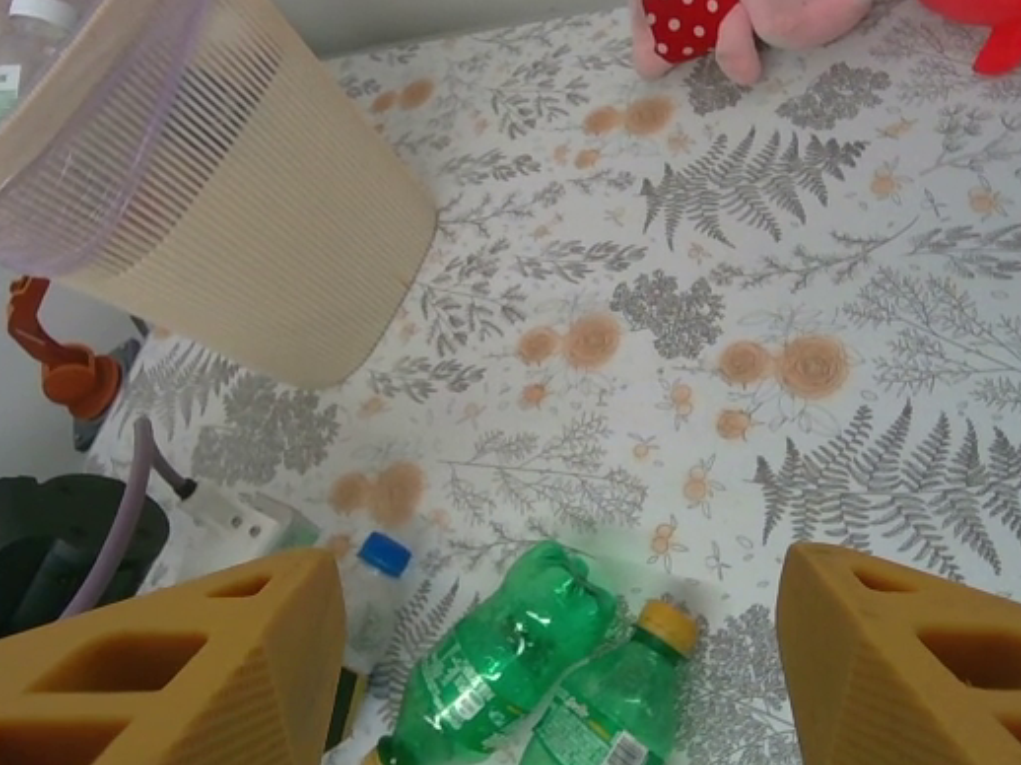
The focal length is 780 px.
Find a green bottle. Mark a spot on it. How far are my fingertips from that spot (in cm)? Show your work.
Where the fingertips would meet: at (560, 585), depth ≈ 9.4 cm
Green bottle: at (511, 647), depth ≈ 39.5 cm
Forward = object depth − fingertip depth = 39.5 − 9.4 = 30.1 cm
Right of the fingertips ≈ -2.3 cm
Down from the fingertips ≈ 14.2 cm
Total distance = √(forward² + right² + down²) = √(30.1² + (-2.3)² + 14.2²) = 33.4 cm
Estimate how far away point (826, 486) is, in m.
0.42
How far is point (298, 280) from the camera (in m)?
0.53
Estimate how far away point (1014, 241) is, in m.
0.43
